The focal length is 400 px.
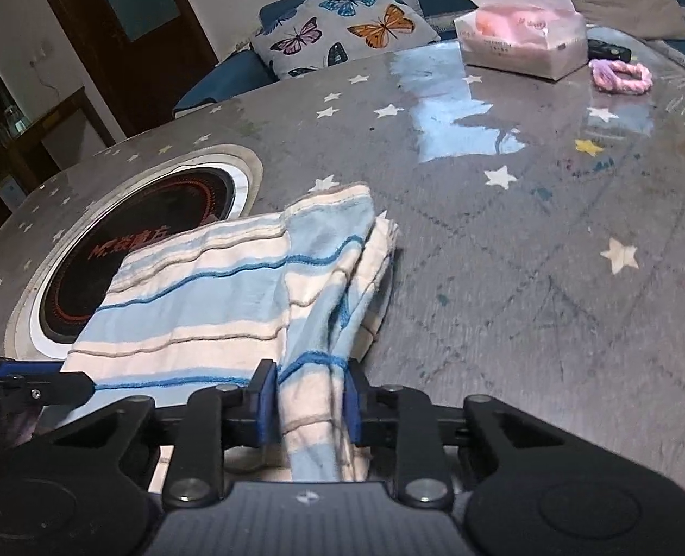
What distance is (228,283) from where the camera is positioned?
204 millimetres

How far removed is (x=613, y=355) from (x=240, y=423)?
0.145 m

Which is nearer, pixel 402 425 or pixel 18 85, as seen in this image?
pixel 402 425

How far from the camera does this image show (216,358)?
0.164 metres

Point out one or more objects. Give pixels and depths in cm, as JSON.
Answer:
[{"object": "pink scrunchie", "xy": [618, 75], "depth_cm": 27.4}, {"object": "tissue box", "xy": [520, 40], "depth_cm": 30.4}, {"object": "blue-and-cream striped cloth", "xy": [210, 309], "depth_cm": 19.3}]

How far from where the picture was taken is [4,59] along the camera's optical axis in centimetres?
177.0

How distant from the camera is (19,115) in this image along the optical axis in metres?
1.946

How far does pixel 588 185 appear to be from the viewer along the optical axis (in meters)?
0.207

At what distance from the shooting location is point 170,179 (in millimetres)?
414

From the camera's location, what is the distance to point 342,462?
0.114m

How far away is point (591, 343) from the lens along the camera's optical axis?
0.146 m

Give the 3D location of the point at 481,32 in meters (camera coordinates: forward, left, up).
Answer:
(0.336, -0.145, 0.244)

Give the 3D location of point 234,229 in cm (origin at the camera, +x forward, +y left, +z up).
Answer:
(22.9, 6.2, 2.8)

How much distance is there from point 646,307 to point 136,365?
0.251 metres

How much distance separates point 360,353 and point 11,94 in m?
3.317

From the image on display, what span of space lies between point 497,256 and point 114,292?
0.246 meters

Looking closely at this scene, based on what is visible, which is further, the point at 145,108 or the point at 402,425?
the point at 145,108

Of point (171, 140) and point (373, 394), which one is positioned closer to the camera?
point (373, 394)
